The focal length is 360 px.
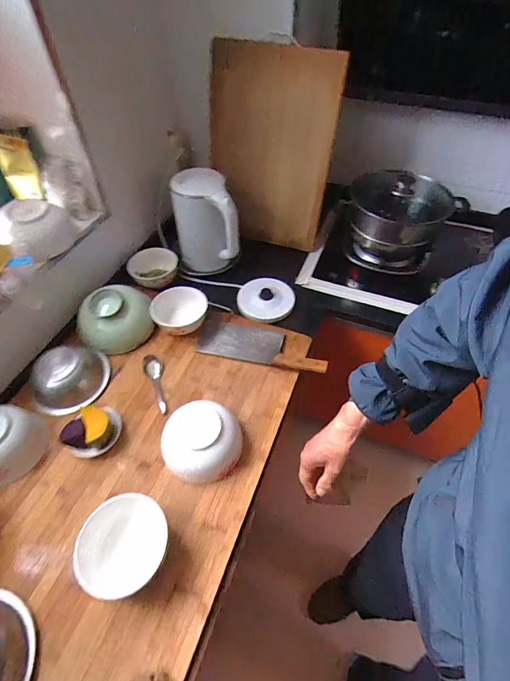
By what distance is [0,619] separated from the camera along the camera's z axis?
0.497 m

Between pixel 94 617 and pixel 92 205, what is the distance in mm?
813

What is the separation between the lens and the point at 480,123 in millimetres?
929

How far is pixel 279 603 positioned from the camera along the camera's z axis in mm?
1158

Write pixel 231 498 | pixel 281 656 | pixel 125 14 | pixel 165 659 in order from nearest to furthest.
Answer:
pixel 165 659 → pixel 231 498 → pixel 125 14 → pixel 281 656

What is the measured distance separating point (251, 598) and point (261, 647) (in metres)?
0.133

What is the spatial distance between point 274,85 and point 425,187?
456 mm

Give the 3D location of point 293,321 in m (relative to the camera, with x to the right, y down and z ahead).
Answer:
(0.102, -0.049, 0.953)

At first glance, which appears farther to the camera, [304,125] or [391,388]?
[304,125]

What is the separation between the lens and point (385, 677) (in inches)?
40.15

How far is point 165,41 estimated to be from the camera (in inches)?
34.69

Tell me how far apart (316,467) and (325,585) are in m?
0.843

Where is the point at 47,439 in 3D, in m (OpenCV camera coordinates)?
(-0.383, 0.183, 0.660)

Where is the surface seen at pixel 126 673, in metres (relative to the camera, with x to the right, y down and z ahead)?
(-0.171, 0.442, 0.476)

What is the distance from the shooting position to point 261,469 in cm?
65.6

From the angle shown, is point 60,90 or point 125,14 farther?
point 125,14

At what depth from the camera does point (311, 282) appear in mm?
970

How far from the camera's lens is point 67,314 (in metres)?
1.043

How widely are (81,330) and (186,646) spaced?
0.597 meters

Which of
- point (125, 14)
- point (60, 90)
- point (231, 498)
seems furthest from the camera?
point (125, 14)

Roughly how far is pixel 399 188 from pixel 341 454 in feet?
2.349

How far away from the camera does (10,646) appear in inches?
18.97

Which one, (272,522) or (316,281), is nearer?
(316,281)
